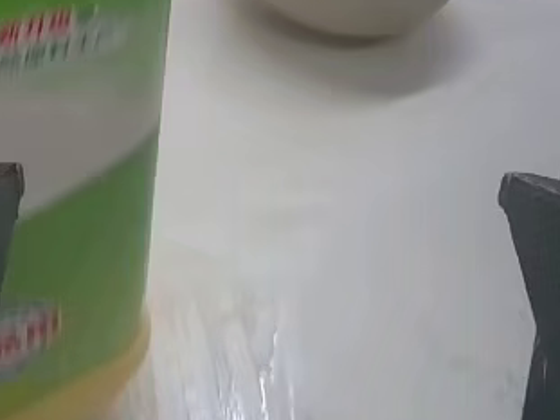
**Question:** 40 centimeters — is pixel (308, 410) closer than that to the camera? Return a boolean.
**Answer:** true

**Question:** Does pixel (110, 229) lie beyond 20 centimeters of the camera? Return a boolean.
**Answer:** false

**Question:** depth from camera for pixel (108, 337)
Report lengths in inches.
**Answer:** About 5.9 inches from the camera.

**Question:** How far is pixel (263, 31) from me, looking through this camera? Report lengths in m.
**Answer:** Around 0.350 meters.

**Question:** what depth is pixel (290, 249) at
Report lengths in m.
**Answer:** 0.255 meters from the camera.

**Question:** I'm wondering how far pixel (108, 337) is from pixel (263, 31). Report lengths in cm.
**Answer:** 23.3 centimeters or so.

